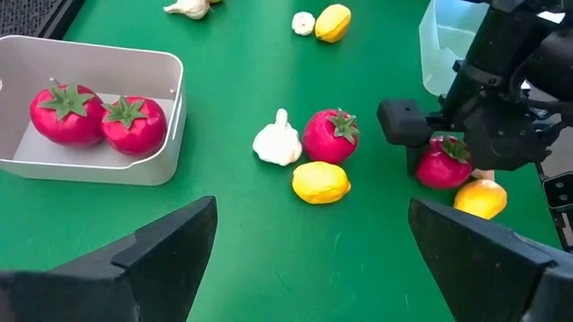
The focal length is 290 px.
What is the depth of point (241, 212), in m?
0.345
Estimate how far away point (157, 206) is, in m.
0.334
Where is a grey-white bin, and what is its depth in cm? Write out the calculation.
Location: (116, 71)
Edges: (86, 180), (95, 45)
Apparent size = √((95 - 86)² + (180 - 45)²) = 135 px
Real size ≈ 15.1 cm
Depth = focal length · real size / apparent size = 290 · 15.1 / 135 = 32.4 cm
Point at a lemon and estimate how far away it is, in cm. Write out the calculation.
Location: (320, 183)
Edges: (292, 182), (349, 182)
Apparent size = 349 - 292 = 57 px
Real size ≈ 6.7 cm
Depth = focal length · real size / apparent size = 290 · 6.7 / 57 = 34.1 cm
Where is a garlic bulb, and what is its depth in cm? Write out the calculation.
Location: (277, 147)
Edges: (264, 127), (299, 157)
Apparent size = √((299 - 264)² + (157 - 127)²) = 46 px
Real size ≈ 5.7 cm
Depth = focal length · real size / apparent size = 290 · 5.7 / 46 = 35.9 cm
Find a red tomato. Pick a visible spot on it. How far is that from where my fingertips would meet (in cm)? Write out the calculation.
Where the fingertips would meet: at (315, 214), depth ≈ 11.0 cm
Red tomato: at (66, 108), depth ≈ 29.8 cm
Ahead = object depth - fingertip depth = 29.8 - 11.0 = 18.8 cm
Right of the fingertips ≈ -24.1 cm
Down from the fingertips ≈ -7.7 cm
Distance = √(ahead² + right² + down²) = √(18.8² + (-24.1)² + (-7.7)²) = 31.5 cm
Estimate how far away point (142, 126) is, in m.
0.308
